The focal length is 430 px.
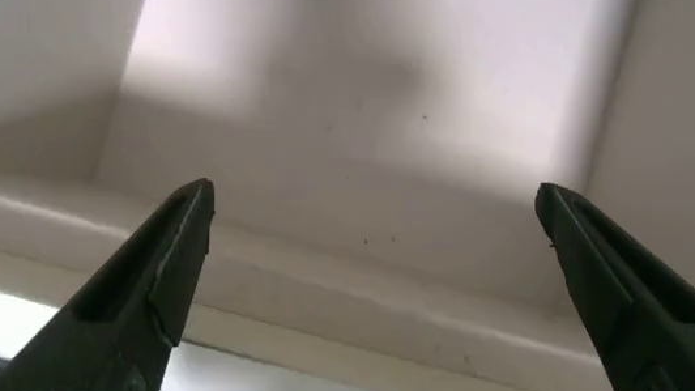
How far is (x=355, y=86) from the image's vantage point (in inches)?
11.55

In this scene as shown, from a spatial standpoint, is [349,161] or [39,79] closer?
[39,79]

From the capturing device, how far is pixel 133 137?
294mm

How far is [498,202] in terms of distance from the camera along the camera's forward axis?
0.297 metres

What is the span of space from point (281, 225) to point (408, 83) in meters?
0.131

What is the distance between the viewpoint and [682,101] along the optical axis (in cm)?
22.1

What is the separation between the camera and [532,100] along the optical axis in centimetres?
29.3

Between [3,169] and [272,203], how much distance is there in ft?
0.491

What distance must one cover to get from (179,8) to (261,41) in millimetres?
59

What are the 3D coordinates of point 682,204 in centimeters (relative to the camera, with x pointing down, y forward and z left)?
(0.4, 20.4, -16.1)

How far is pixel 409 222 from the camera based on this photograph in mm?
301

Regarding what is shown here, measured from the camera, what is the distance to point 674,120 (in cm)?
22.3

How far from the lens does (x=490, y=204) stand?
0.298 metres

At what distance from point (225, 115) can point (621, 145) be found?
0.255 meters

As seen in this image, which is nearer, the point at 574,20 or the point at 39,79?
the point at 39,79

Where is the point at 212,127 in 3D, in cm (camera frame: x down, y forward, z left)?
(-4.7, 29.5, 9.3)

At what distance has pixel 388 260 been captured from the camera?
30.2cm

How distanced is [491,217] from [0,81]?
292mm

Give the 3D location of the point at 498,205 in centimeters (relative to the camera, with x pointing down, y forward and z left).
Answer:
(0.7, 29.7, -10.5)

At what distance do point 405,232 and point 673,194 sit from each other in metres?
0.153
